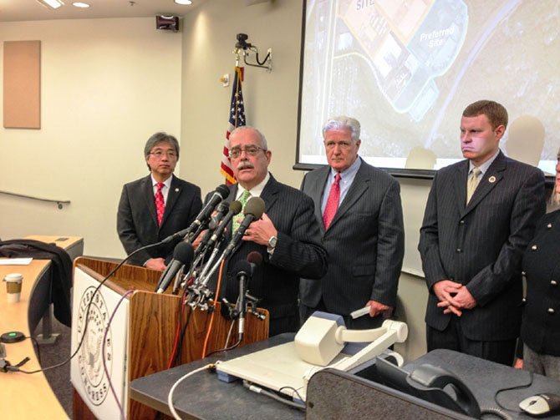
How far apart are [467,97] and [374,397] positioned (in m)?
2.29

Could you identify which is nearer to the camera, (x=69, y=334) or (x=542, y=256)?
(x=542, y=256)

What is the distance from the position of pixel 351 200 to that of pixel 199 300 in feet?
4.35

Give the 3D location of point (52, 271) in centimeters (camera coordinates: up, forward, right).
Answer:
(-40, 322, -148)

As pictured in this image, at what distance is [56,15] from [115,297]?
20.4 feet

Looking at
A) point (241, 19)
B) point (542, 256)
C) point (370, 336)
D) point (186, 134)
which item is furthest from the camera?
point (186, 134)

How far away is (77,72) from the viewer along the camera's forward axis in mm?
6652

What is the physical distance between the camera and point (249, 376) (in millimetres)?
1151

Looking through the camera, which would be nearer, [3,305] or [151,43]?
[3,305]

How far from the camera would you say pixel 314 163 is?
3.86 m

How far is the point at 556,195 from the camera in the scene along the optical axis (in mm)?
2154

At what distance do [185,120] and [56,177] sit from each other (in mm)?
2066

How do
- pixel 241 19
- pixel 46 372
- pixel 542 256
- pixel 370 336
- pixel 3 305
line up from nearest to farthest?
pixel 370 336 < pixel 542 256 < pixel 3 305 < pixel 46 372 < pixel 241 19

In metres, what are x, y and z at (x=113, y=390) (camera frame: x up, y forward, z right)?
(-0.51, 1.40, -0.47)

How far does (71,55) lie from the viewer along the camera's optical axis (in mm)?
6641

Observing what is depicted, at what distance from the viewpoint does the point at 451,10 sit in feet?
8.97

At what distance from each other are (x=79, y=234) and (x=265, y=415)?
21.0 ft

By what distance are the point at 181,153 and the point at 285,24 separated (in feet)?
9.10

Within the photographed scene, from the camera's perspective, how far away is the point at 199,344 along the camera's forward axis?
1.41m

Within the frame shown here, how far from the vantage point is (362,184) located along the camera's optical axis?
2.51m

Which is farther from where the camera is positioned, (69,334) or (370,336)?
(69,334)

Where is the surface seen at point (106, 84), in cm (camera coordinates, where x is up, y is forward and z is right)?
(167, 661, -232)

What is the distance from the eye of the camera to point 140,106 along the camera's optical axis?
657 centimetres
